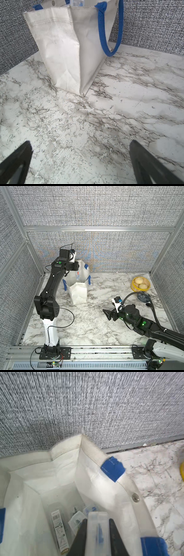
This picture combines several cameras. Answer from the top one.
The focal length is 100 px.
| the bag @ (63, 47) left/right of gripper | left |
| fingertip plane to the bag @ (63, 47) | 9.7 in |
